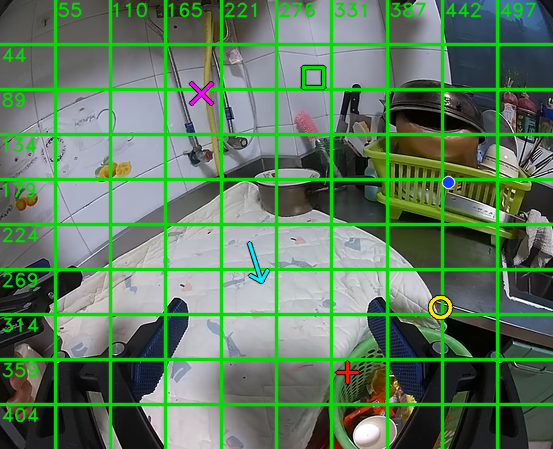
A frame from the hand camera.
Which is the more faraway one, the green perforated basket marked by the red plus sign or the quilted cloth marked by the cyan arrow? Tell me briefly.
the quilted cloth
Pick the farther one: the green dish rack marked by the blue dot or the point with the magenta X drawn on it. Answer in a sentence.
The point with the magenta X drawn on it lies farther out.
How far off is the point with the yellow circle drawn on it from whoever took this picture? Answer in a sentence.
The point with the yellow circle drawn on it sits about 32.1 cm away.
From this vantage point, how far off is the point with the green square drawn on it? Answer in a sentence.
I'd estimate 72.4 cm.
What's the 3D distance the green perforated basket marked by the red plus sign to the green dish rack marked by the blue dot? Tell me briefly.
43.3 cm or so.
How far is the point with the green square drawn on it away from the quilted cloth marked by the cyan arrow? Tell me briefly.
~72.1 cm
